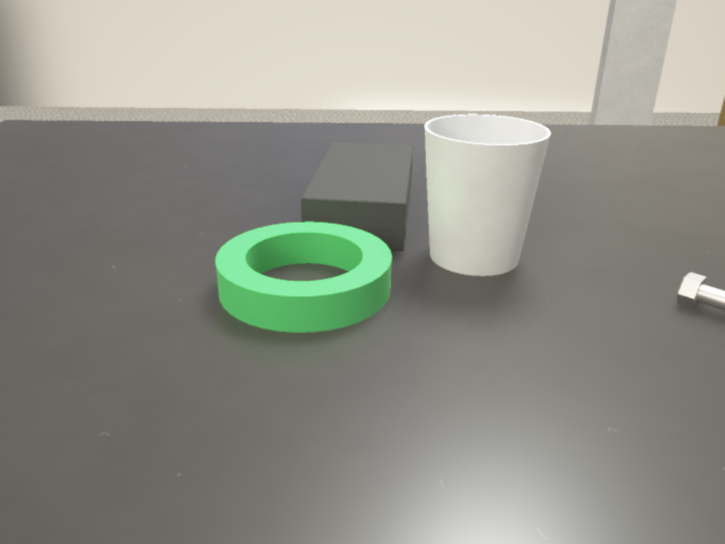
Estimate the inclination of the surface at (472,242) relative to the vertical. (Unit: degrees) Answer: 6
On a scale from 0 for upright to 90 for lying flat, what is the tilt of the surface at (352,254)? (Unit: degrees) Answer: 0
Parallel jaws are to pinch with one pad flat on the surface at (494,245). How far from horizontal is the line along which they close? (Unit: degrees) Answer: 6
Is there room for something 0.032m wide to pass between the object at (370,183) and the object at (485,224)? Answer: nope
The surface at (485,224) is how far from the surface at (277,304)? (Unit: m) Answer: 0.151
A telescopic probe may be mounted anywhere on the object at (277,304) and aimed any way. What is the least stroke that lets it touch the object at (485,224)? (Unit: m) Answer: 0.040
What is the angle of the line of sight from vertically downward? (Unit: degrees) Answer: 64
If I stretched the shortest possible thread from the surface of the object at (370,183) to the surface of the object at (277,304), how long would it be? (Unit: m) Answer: 0.011
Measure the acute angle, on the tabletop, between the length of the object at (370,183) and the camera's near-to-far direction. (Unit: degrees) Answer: 5
